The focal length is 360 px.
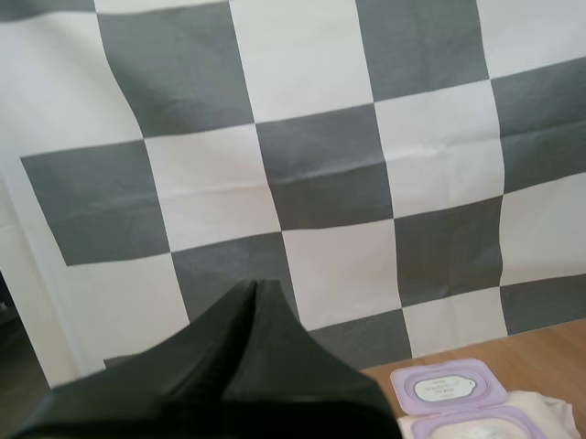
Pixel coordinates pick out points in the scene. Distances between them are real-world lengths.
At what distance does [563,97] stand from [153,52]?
526 mm

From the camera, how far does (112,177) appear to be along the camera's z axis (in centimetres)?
46.2

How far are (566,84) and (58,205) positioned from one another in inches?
26.83

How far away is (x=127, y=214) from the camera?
472mm

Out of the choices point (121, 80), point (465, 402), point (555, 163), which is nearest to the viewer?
point (465, 402)

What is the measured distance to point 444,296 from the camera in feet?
1.780

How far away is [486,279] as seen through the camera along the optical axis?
21.11 inches

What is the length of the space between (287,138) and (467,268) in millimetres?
326

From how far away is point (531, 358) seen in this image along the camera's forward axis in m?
0.495

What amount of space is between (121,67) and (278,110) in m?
0.197

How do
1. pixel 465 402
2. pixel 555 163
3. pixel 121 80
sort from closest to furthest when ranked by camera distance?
1. pixel 465 402
2. pixel 121 80
3. pixel 555 163

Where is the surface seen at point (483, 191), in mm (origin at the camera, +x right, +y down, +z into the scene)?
(251, -37, 482)

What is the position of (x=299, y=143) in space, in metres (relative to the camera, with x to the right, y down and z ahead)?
(0.000, -0.097, 0.457)

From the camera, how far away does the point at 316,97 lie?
1.478 ft

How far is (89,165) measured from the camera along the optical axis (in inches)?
17.92

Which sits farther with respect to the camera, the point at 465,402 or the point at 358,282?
the point at 358,282

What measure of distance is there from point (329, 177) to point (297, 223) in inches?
3.08

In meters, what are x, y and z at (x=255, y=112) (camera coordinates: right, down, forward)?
(-0.055, -0.133, 0.448)

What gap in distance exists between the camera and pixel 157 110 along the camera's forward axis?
443mm

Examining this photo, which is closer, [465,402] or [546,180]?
[465,402]

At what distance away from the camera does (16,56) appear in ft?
1.374

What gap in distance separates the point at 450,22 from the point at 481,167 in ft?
0.626
